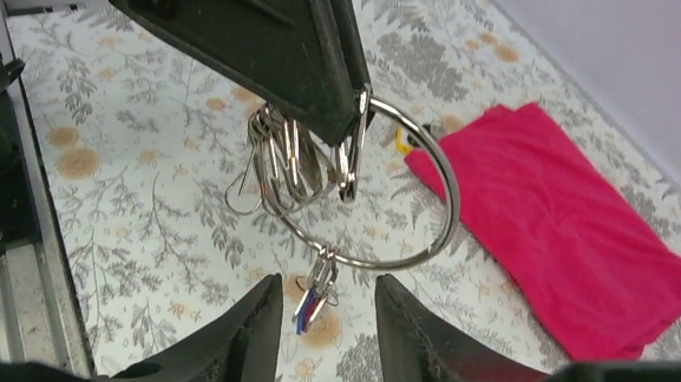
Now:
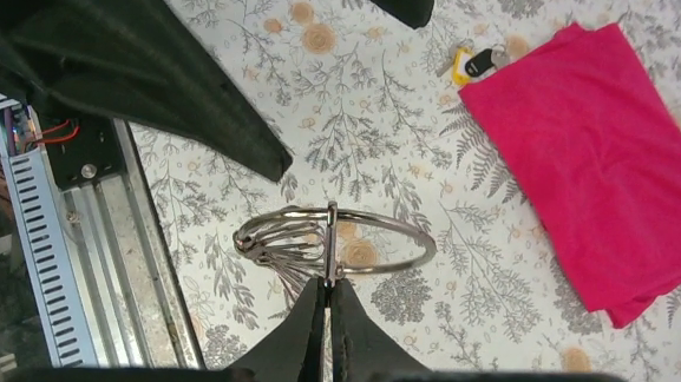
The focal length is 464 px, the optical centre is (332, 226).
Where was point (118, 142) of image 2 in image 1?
[34, 208]
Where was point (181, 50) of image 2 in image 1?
moved
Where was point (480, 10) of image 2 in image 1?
[414, 94]
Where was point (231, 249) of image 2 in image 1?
[165, 321]
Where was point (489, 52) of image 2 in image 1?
[428, 127]
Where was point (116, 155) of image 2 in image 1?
[29, 221]
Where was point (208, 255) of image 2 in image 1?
[135, 330]
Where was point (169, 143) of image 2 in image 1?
[96, 209]
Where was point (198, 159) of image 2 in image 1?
[130, 225]
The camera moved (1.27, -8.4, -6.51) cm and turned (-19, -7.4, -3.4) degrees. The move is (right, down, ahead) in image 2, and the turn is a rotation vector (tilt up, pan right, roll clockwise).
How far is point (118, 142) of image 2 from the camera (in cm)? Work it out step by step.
Same point in image 1: (34, 208)
Lens distortion: small
With the camera's turn undone = (34, 208) rotated by (19, 7.4, 3.4) degrees = (101, 37)
Shift in y = 37 - 142 = -105 px
Pixels from centre = 37 - 226 = -189 px
Depth = (focal length · move down - pixels from centre · move ahead) / shift = (464 · (-8.4) - (-189) · (-6.51)) / (-105) = (-3897.6 - 1230.39) / (-105) = -5127.99 / (-105) = 48.8 cm
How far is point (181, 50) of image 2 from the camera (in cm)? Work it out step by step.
Same point in image 1: it moved, so can't triangulate
Depth ≈ 10.8 cm
